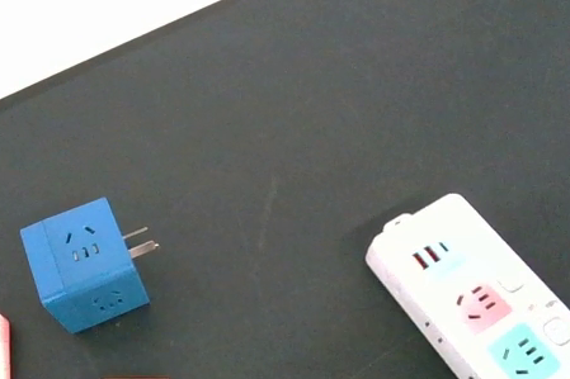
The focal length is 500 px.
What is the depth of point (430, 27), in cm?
47.3
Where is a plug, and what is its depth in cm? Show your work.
Pixel: (81, 257)
Edges: (75, 209), (115, 316)
Span in the image = sqrt((115 - 75)^2 + (316 - 209)^2) = 114 px
True span: about 7.6 cm
Depth = focal length * true span / span in the image = 500 * 7.6 / 114 = 33.3 cm
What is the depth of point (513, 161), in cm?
40.2
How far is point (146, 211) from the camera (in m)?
0.388
